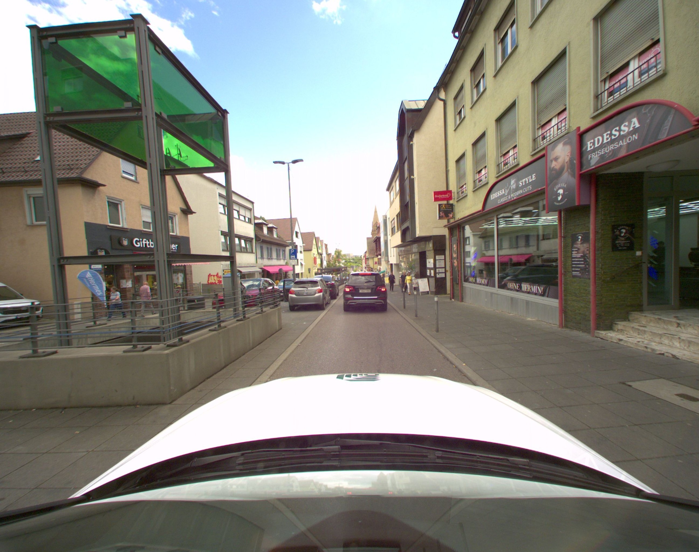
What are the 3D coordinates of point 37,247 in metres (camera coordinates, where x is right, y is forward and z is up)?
(-14.54, 12.01, 1.21)

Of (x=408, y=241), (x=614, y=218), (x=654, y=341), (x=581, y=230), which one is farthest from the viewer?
(x=408, y=241)

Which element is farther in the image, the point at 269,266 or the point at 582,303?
the point at 269,266

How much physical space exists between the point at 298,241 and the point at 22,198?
134 feet

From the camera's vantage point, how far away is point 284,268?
1550 inches

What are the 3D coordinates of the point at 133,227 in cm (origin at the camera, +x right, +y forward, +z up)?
(-1223, 1444, 256)

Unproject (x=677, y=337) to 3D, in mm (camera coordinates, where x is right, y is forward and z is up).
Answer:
(4985, 4039, -960)

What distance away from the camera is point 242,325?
16.9ft

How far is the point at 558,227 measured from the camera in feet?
19.2

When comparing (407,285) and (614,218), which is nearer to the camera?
(614,218)

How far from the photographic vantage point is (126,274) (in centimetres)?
1391

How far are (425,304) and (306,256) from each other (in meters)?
57.4

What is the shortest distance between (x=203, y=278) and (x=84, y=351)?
23.0m

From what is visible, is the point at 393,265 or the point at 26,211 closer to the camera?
the point at 26,211

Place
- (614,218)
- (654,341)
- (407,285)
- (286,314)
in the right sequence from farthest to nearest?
(407,285)
(286,314)
(614,218)
(654,341)

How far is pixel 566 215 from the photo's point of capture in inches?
227

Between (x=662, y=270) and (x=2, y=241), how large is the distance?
2345 cm

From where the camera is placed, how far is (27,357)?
10.5 ft

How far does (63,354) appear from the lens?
324 cm

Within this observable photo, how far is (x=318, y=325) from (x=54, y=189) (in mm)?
6173

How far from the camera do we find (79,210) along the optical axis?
39.0ft

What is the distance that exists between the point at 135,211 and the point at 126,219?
31.0 inches

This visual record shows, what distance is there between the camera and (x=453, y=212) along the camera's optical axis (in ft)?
40.2
